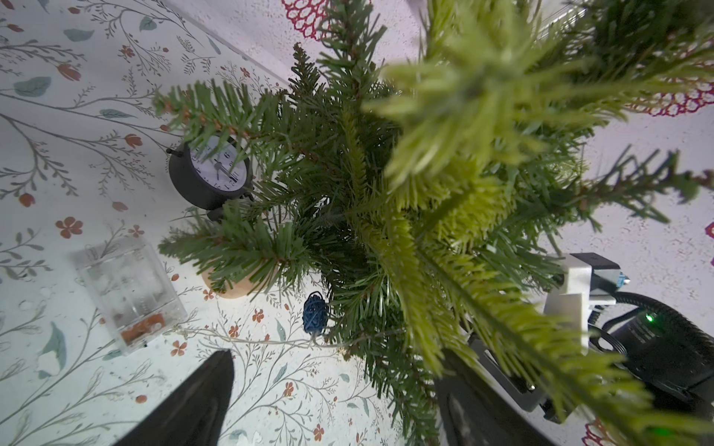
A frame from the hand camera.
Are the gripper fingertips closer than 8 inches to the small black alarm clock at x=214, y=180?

no

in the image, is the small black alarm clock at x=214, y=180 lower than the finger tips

no

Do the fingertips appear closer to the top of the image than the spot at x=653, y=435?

yes

